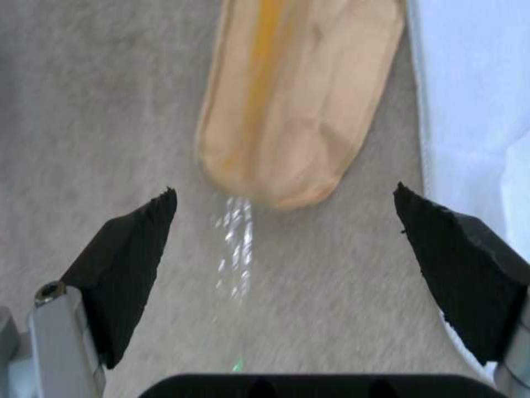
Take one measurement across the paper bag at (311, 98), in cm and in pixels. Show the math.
True size ~ 12.1 cm
Edges: (208, 77), (375, 111)
Size in the image = sqrt((375 - 208)**2 + (111 - 77)**2) = 170 px
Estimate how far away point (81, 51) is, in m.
0.280
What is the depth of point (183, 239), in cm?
26.7
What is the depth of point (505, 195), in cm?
18.8
